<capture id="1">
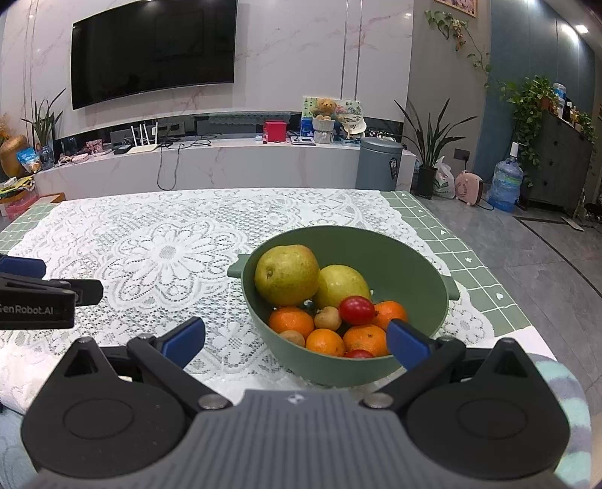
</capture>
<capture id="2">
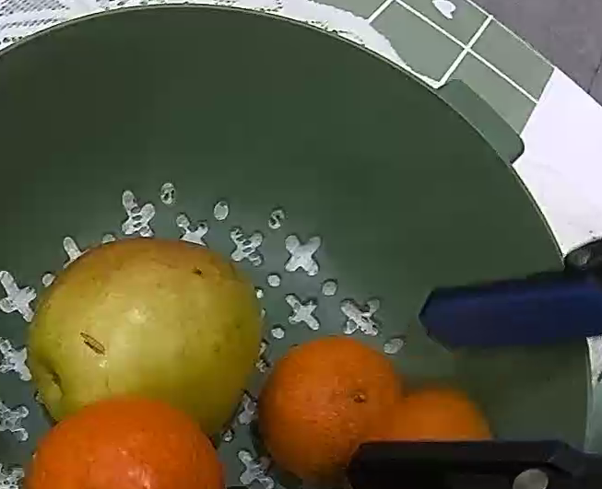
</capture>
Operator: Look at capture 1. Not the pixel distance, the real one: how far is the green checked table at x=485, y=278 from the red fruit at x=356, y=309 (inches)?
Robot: 11.6 in
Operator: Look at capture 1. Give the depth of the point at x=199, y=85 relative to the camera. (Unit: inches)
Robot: 57.3 in
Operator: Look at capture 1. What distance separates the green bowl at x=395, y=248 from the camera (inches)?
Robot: 12.5 in
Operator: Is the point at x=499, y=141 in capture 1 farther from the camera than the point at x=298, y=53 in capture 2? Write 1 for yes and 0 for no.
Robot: 1
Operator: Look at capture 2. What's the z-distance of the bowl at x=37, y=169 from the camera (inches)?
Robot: 7.9 in
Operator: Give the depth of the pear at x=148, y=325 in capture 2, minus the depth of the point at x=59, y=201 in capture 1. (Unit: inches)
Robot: -50.6 in
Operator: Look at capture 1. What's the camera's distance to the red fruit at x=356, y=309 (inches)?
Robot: 10.1 in
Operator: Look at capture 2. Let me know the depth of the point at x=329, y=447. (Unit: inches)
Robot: 7.5 in
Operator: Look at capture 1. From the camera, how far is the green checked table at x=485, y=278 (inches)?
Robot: 15.5 in
